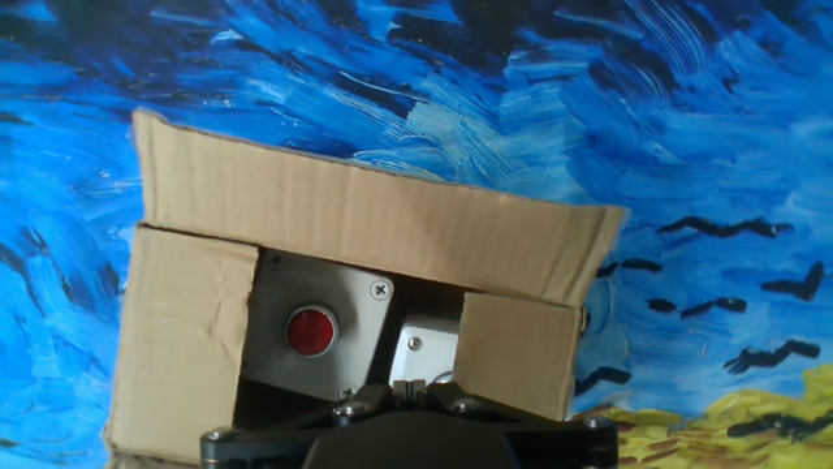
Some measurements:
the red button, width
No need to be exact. The breadth of the red button is about 0.03 meters.
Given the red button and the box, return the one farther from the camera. Between the red button and the box, the one lying at greater depth is the red button.
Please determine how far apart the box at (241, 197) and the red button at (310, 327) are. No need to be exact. Taking depth into account, the box at (241, 197) and the red button at (310, 327) are 0.09 meters apart.
